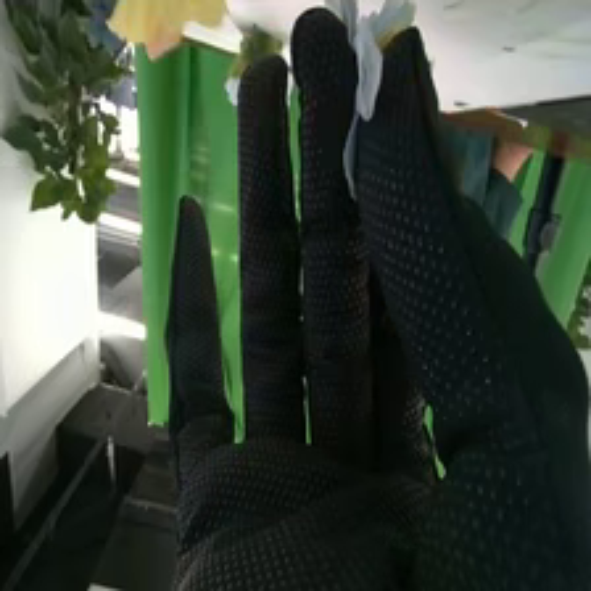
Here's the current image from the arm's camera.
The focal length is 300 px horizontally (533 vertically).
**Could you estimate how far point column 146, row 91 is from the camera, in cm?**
120.3cm

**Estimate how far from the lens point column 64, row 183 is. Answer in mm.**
2209mm

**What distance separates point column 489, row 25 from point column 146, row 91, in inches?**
53.4in

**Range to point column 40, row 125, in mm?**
2174mm

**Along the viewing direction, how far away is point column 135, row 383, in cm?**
333.6cm

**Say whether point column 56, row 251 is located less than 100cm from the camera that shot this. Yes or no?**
no

